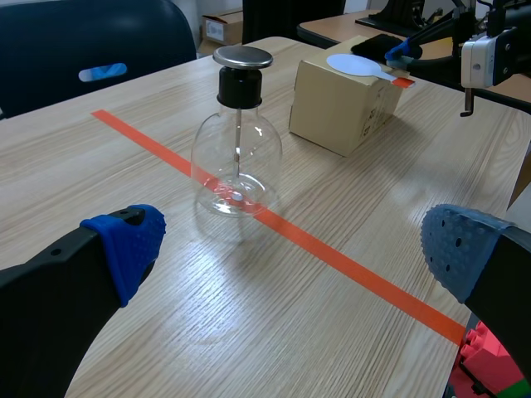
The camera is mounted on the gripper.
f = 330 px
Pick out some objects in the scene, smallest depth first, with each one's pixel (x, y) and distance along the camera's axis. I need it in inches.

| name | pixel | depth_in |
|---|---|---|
| orange tape strip | [450, 329] | 10.8 |
| clear glass bottle | [236, 152] | 11.6 |
| orange tape strip | [402, 82] | 15.2 |
| white paper disc | [353, 65] | 15.8 |
| cardboard box | [335, 110] | 16.3 |
| dark blue chair | [44, 46] | 24.8 |
| cardboard box | [226, 28] | 99.9 |
| cardboard box | [207, 47] | 105.6 |

